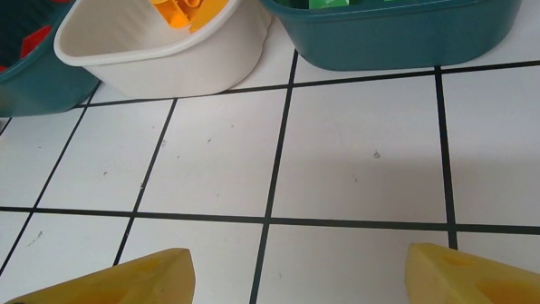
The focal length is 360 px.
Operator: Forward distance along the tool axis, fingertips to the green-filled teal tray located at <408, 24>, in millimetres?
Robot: 127
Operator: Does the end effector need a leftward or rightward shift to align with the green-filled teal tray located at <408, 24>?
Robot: right
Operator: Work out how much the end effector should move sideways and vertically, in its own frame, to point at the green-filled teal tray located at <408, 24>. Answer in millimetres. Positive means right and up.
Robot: 60, 40
